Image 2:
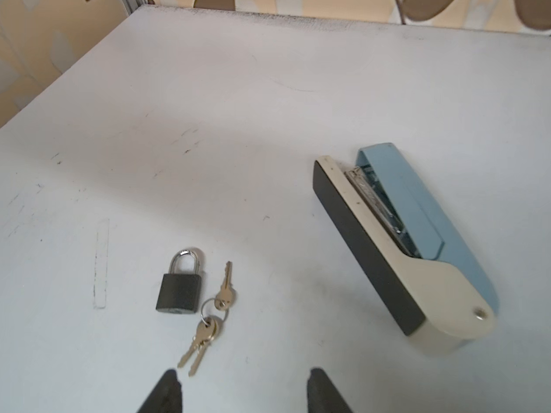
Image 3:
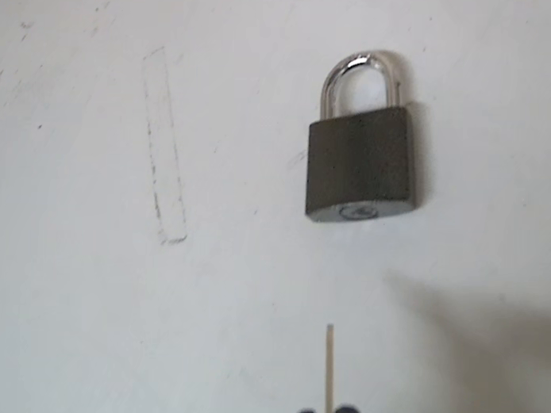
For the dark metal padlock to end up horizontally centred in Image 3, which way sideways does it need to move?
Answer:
left
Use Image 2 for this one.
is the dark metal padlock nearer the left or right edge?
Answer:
left
